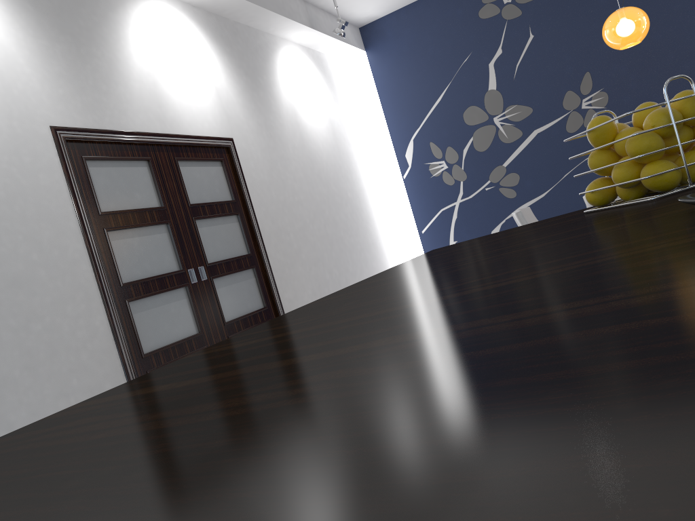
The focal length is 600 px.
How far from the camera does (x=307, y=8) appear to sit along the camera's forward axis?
20.6ft

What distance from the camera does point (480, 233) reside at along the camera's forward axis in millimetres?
7228

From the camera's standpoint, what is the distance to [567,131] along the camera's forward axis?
6661 mm

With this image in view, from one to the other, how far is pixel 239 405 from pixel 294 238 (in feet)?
17.1

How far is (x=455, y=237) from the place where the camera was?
7366 mm

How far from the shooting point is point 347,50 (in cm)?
728

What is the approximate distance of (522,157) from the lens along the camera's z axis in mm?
6903

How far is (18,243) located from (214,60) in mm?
2608

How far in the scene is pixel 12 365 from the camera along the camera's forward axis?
2.90 metres

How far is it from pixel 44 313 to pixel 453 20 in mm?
5691

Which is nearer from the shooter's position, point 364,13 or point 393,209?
point 364,13

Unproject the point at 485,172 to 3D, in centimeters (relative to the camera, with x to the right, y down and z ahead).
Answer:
(163, -104, 710)

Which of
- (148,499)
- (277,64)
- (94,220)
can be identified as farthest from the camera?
(277,64)

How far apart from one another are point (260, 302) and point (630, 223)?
14.2ft

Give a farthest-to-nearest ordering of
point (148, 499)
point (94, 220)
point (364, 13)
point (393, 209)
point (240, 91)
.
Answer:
point (393, 209), point (364, 13), point (240, 91), point (94, 220), point (148, 499)

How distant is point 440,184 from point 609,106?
2.03 m

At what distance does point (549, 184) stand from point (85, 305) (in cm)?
523

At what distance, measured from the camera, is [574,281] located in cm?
39

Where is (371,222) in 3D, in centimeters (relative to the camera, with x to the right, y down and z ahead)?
(28, -45, 712)

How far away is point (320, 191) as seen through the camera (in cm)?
617

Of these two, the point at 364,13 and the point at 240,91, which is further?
the point at 364,13

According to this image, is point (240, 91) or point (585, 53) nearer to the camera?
point (240, 91)

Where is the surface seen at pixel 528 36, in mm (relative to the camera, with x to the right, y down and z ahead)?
(2010, -2486, 6689)
